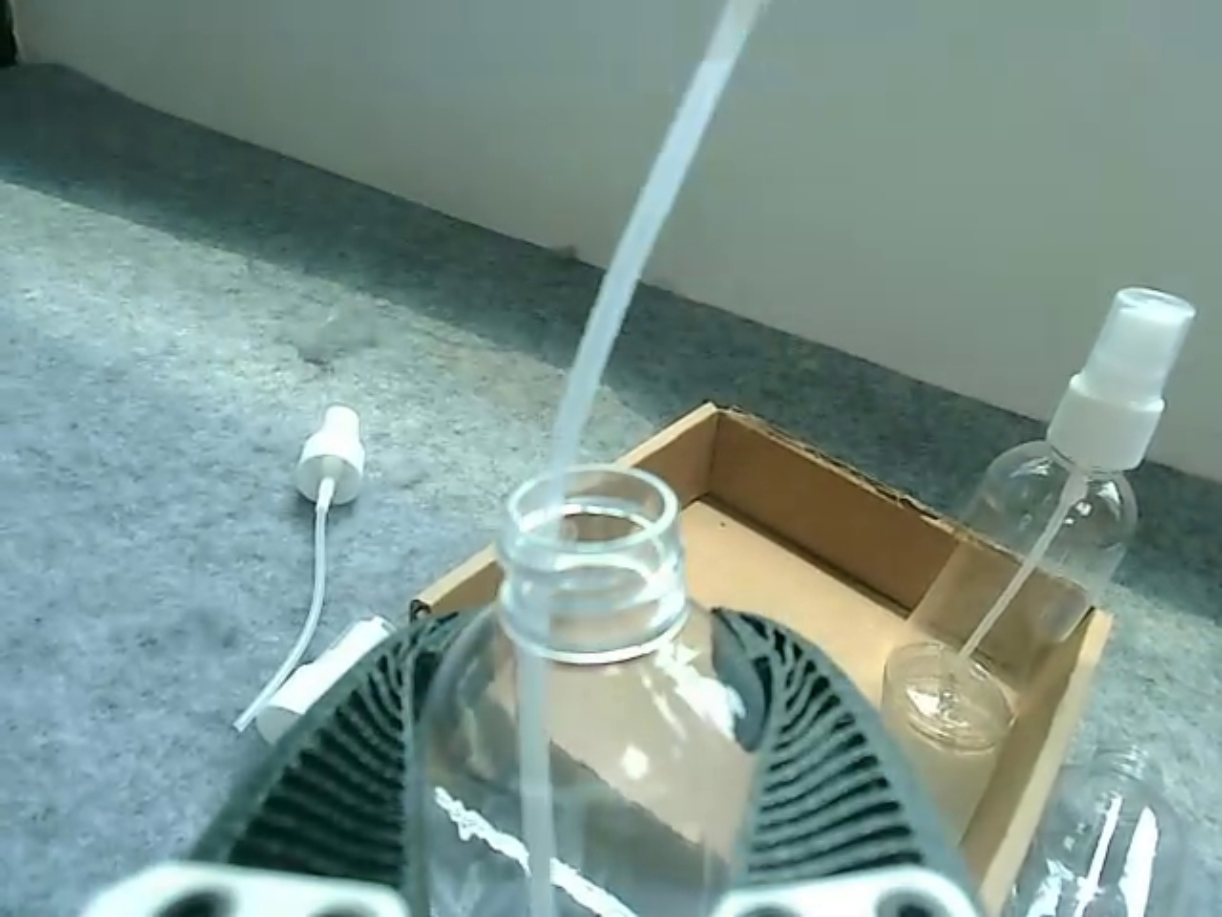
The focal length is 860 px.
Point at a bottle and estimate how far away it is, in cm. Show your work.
Pixel: (652, 692)
Opposite edges: (428, 691), (760, 691)
Size in pixels = 760 - 428 = 332 px
Actual size ~ 3.9 cm
Depth = focal length * actual size / size in pixels = 860 * 3.9 / 332 = 10.1 cm
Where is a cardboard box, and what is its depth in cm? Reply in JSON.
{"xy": [795, 539], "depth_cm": 33.0}
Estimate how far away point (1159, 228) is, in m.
0.380
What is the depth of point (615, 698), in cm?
9.8
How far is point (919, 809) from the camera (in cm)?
8.1
